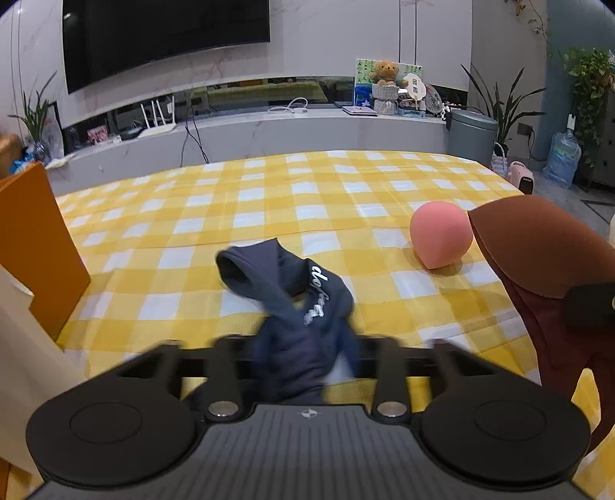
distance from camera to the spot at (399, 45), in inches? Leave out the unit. 46.3
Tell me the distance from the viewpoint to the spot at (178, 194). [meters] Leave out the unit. 0.326
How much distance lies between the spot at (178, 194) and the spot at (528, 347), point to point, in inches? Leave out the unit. 15.2
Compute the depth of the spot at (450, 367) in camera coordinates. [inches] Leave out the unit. 3.0
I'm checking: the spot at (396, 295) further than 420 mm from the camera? no
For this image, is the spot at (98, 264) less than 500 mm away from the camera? yes
